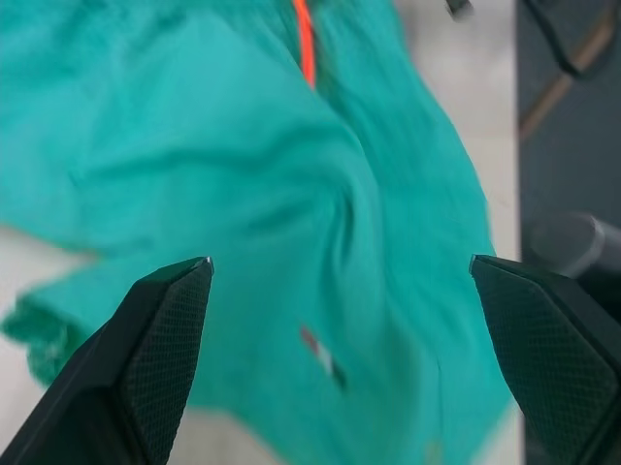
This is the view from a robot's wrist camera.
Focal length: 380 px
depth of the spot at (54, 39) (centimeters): 22.3
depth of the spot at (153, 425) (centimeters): 6.6
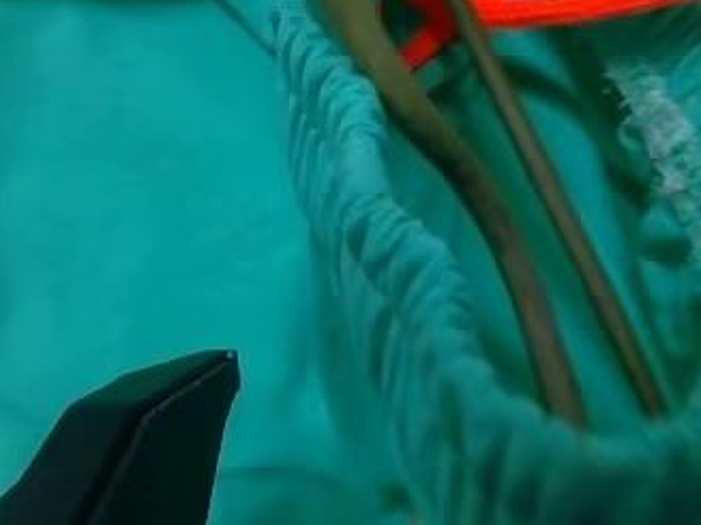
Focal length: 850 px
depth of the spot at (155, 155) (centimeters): 14.2
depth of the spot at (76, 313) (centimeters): 13.1
